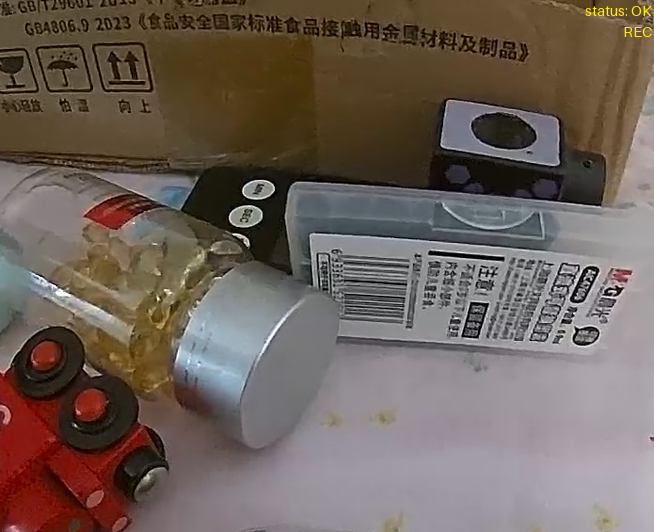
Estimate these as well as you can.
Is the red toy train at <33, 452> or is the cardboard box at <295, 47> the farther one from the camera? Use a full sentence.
Between the red toy train at <33, 452> and the cardboard box at <295, 47>, the one lying at greater depth is the cardboard box.
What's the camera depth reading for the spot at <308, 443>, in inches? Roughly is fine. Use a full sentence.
The picture puts the spot at <308, 443> at a depth of 7 inches.
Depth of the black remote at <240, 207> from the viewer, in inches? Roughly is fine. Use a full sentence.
The picture puts the black remote at <240, 207> at a depth of 9 inches.
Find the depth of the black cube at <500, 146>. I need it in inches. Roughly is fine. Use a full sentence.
Seen from the camera, the black cube at <500, 146> lies at a depth of 7 inches.
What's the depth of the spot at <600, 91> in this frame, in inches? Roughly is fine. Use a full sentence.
From where the picture was taken, the spot at <600, 91> is about 7 inches away.
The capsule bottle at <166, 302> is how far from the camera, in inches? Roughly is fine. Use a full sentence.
The distance from the camera to the capsule bottle at <166, 302> is 6 inches.
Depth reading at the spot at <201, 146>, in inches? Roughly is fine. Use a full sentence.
The estimated depth of the spot at <201, 146> from the camera is 9 inches.
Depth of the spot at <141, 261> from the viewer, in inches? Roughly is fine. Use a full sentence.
The spot at <141, 261> lies at roughly 6 inches from the camera.
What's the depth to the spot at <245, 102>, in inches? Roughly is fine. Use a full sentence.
The camera sees the spot at <245, 102> at a depth of 9 inches.
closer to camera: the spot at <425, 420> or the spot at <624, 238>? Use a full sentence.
Comparing the spot at <425, 420> with the spot at <624, 238>, the nearer to the camera is the spot at <624, 238>.
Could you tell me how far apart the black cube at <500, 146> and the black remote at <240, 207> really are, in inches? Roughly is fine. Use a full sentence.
The straight-line distance between the black cube at <500, 146> and the black remote at <240, 207> is 3 inches.
